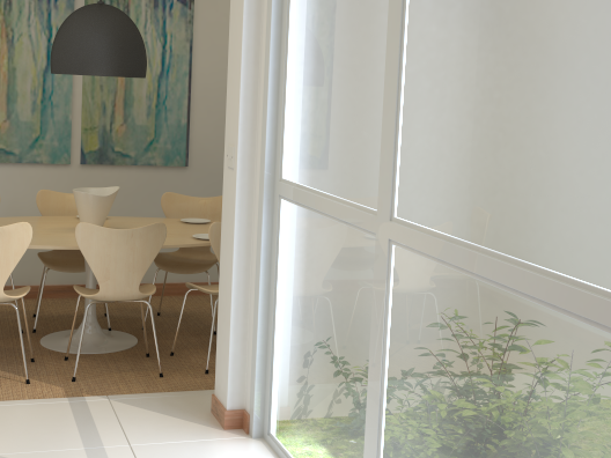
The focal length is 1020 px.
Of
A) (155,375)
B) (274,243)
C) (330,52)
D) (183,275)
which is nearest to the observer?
(330,52)

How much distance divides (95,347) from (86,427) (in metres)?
1.48

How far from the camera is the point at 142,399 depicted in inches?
217

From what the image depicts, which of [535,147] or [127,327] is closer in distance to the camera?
[535,147]

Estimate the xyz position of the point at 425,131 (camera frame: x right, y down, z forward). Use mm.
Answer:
(389, -318, 3316)

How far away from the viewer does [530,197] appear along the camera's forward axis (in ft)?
8.89

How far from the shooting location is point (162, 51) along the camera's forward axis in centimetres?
782

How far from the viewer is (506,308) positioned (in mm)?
2834

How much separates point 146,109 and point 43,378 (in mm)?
2703

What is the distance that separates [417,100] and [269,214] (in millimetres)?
1619

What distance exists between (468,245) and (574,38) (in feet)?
2.49

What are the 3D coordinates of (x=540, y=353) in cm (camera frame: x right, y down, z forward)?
(61, 32, 267)

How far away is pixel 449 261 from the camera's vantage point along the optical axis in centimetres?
313

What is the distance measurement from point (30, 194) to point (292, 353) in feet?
12.3

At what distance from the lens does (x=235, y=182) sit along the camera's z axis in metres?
4.96

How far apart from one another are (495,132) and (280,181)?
2008 millimetres

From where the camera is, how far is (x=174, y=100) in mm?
7911

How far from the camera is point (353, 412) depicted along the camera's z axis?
3.92 m

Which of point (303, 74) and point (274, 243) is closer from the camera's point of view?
point (303, 74)

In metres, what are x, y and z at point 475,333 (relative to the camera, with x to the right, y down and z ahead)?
(0.50, 0.30, 3.01)

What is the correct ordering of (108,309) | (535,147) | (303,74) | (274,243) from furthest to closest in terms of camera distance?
1. (108,309)
2. (274,243)
3. (303,74)
4. (535,147)

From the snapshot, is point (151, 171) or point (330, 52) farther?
point (151, 171)

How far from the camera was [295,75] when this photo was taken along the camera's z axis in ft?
15.0
